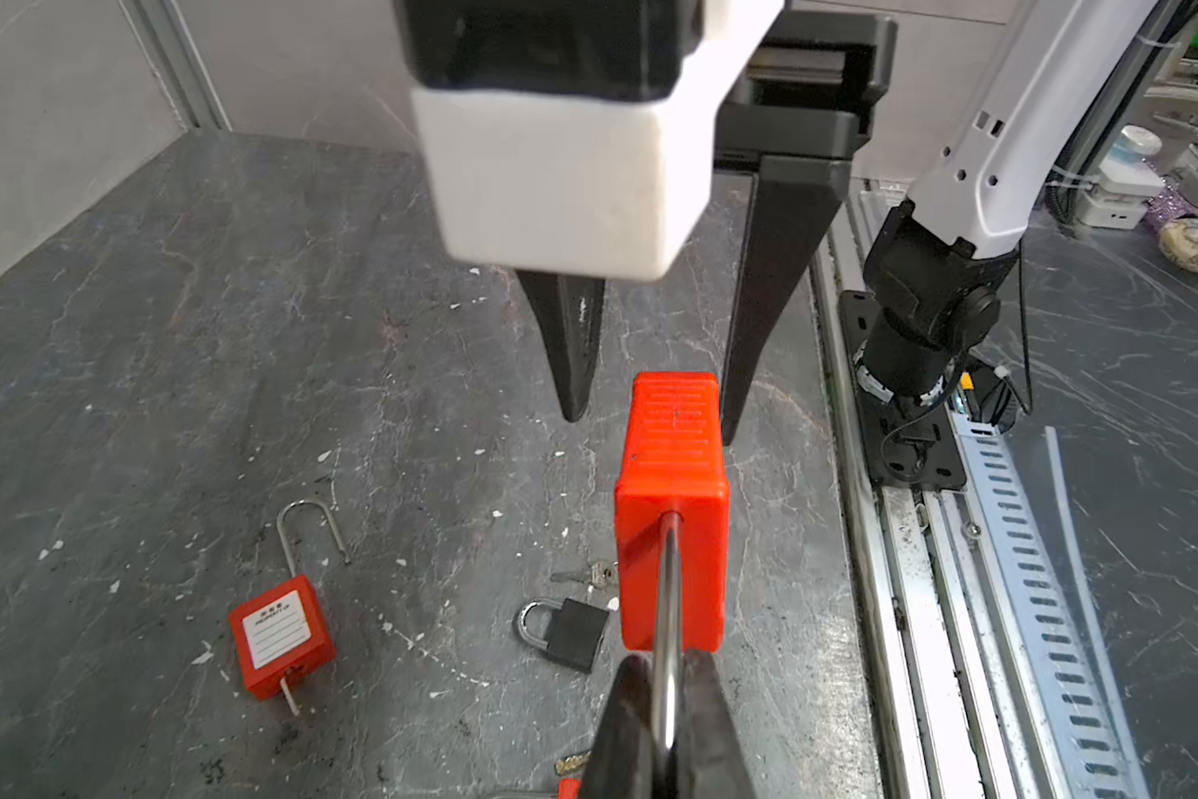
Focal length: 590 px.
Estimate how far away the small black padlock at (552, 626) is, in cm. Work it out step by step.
Actual size ≈ 5.4 cm
Edge pixels: (516, 614), (600, 642)
Size in pixels = √((600 − 516)² + (642 − 614)²) = 89 px
Depth = focal length × actual size / size in pixels = 590 × 5.4 / 89 = 35.8 cm
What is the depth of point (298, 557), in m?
0.362
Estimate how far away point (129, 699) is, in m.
0.306
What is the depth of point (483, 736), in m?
0.307
